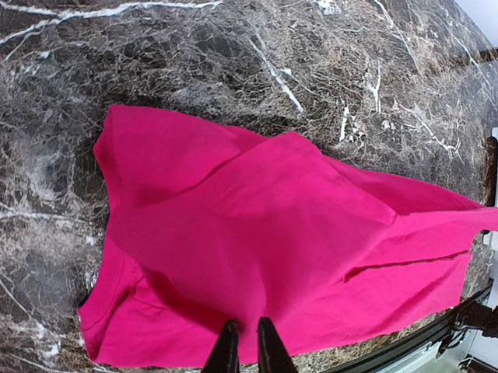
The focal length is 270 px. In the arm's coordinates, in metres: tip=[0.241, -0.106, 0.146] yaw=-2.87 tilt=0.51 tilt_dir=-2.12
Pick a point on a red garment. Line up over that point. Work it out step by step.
Red garment: pixel (237, 224)
Where the gripper would land: (187, 241)
Error right in the image ≈ 0.033 m
Error up in the image ≈ 0.019 m
Image right, in the arm's axes = (cos(yaw), sin(yaw)) = (cos(-2.87), sin(-2.87)) = (-0.963, -0.268)
Image up, in the arm's axes = (-sin(yaw), cos(yaw)) = (0.268, -0.963)
Move = error right × image right + error up × image up = 0.033 × (-0.963, -0.268) + 0.019 × (0.268, -0.963) = (-0.027, -0.027) m
Target = tip + move = (0.241, -0.106) + (-0.027, -0.027) = (0.214, -0.133) m
Distance to move = √((-0.027)² + (-0.027)²) = 0.038 m
Lined up to begin with (within 0.02 m)? 0.038 ≥ 0.02, so no
